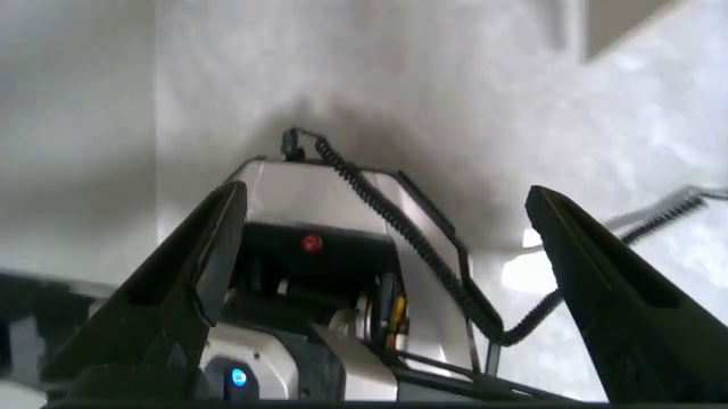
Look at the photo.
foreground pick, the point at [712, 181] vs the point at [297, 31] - The point at [712, 181].
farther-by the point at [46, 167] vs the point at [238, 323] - 16.1 centimetres.
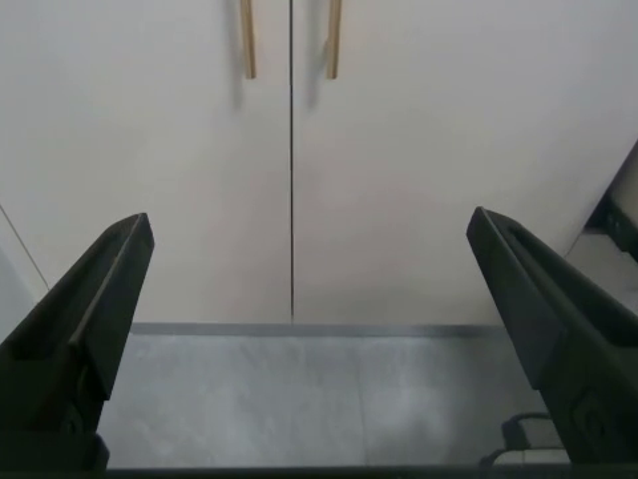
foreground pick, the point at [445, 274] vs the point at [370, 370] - The point at [445, 274].
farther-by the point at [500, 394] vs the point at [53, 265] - 17.8 centimetres.
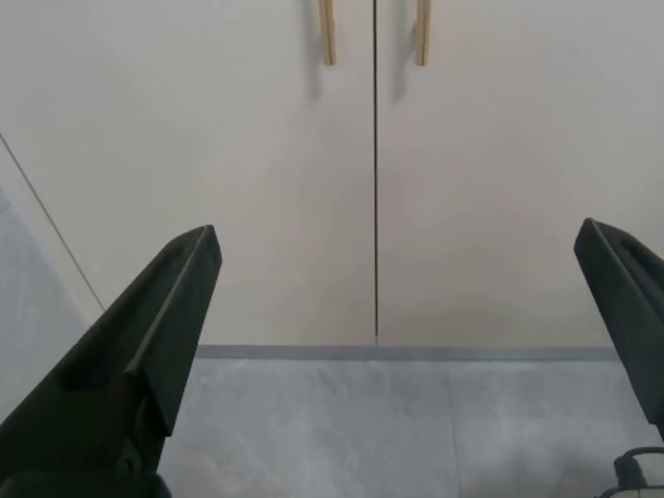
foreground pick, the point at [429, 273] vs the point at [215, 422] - The point at [429, 273].
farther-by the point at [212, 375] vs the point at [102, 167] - 27.8 centimetres.
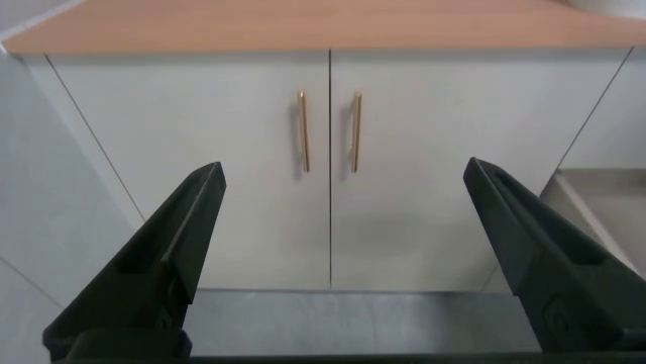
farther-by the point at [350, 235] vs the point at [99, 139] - 16.1 centimetres.
